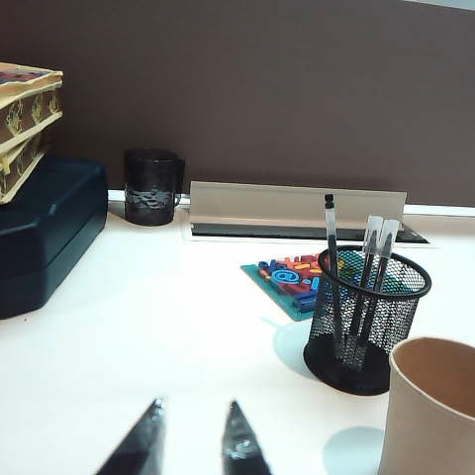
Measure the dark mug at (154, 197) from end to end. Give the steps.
Actual size ≈ 11.4 cm
Edges: (154, 149), (154, 225)
Apparent size = 225 - 149 = 76 px
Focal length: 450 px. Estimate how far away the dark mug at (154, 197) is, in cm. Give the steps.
Distance = focal length * actual size / apparent size = 450 * 11.4 / 76 = 67.5 cm
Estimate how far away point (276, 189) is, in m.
0.728
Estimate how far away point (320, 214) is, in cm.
75.2
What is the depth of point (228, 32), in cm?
64.8
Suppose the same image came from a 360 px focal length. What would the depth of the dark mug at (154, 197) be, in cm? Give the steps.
Distance = focal length * actual size / apparent size = 360 * 11.4 / 76 = 54.0 cm
